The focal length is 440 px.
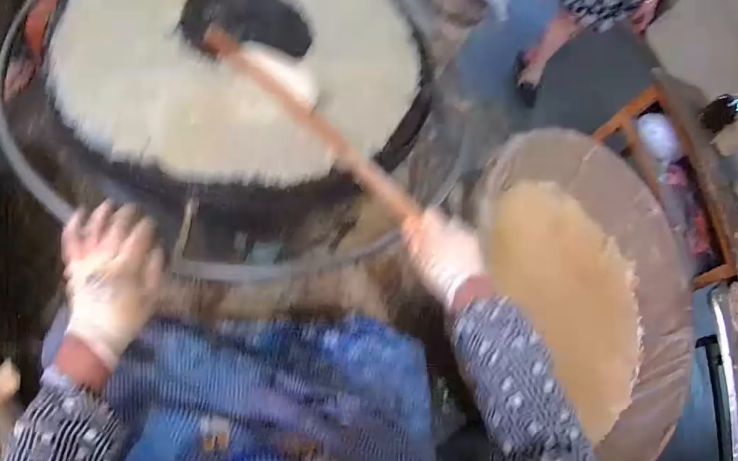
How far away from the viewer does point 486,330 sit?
0.44 metres

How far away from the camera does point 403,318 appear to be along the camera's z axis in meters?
1.09

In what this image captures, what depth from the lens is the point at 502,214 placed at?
103.9 centimetres

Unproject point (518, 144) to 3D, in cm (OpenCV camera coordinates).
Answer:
(31.3, -17.7, 86.1)

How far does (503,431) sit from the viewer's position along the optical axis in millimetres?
377

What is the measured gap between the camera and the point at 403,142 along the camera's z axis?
2.077 ft

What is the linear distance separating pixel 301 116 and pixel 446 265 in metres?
0.27

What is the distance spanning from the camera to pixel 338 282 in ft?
3.53

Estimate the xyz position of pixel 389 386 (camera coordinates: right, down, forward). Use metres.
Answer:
(0.035, 0.222, 0.602)

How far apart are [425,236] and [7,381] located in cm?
50.1

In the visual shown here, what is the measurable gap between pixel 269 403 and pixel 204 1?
1.971ft

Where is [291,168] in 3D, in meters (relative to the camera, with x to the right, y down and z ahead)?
(-0.095, -0.078, 0.540)

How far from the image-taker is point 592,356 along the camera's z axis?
3.175ft

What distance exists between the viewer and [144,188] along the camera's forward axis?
48.9 cm

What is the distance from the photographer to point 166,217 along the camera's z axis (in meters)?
0.50
